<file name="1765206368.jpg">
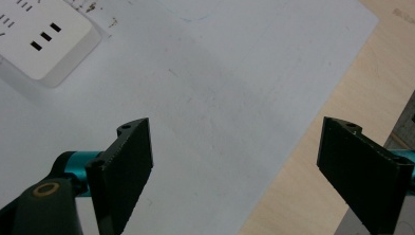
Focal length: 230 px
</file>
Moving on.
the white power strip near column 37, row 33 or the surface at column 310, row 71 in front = the white power strip near column 37, row 33
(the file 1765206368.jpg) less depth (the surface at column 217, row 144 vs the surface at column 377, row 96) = the surface at column 217, row 144
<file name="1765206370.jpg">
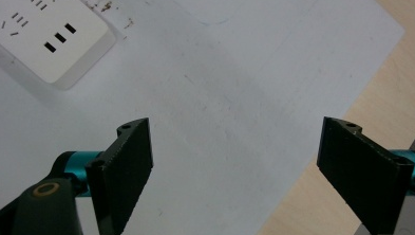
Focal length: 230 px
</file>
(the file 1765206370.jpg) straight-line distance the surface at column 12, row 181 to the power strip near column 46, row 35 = 6.2 inches
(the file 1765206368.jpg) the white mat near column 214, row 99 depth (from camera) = 11.4 inches
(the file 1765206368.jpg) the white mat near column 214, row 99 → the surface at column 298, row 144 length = 5.0 inches
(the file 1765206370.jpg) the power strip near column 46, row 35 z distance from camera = 9.3 inches
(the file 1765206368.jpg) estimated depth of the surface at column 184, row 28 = 11.8 inches
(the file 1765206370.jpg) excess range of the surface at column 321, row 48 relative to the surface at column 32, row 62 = 2.8 inches
